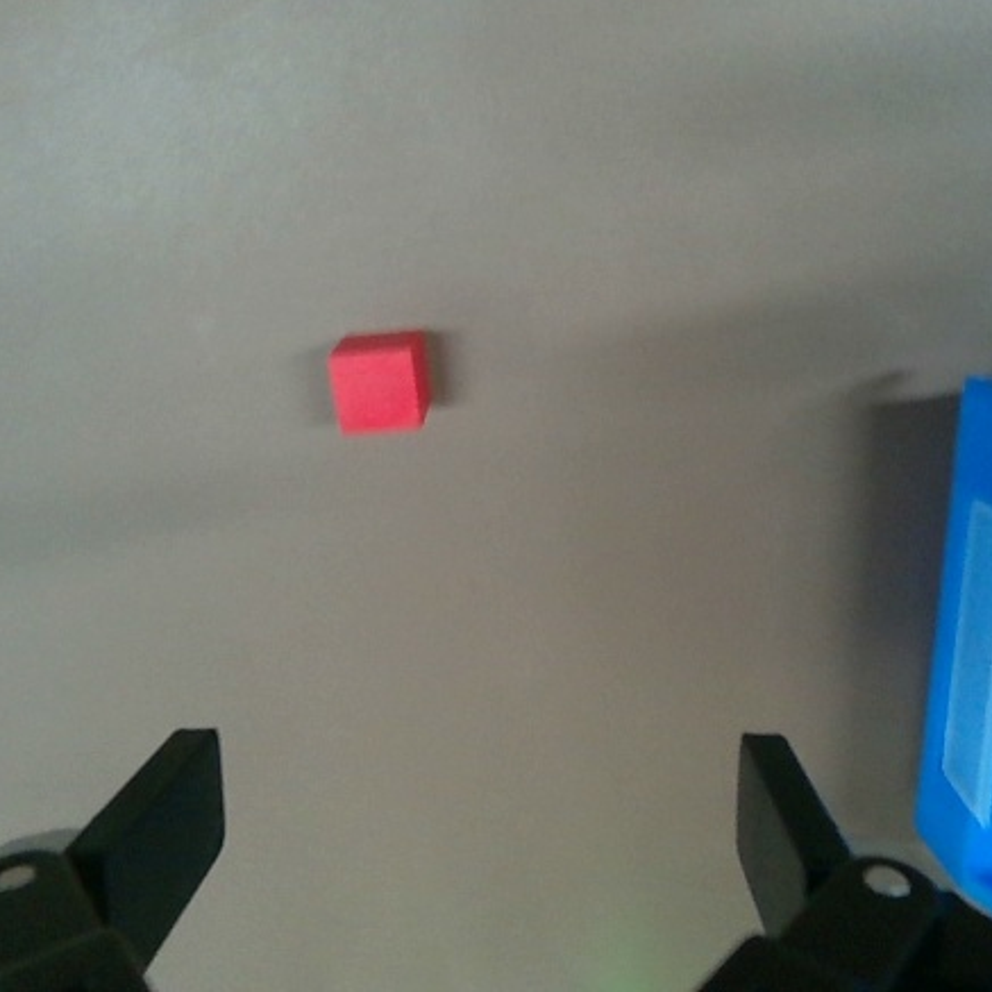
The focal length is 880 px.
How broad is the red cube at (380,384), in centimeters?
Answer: roughly 4.2 cm
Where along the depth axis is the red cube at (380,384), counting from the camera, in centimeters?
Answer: roughly 36.4 cm
